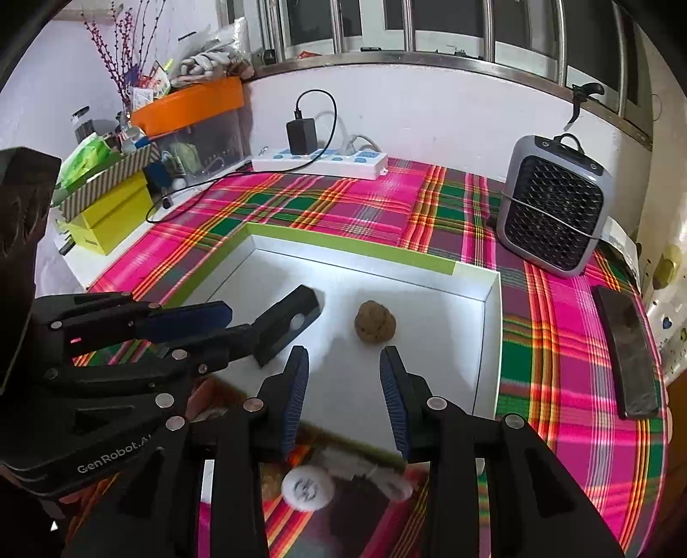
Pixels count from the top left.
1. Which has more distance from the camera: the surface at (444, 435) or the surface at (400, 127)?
surface at (400, 127)
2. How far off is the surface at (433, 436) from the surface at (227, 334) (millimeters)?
102
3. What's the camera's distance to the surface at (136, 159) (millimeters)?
322
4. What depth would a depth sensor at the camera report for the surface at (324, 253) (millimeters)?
241
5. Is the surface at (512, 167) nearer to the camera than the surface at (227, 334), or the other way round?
surface at (227, 334)
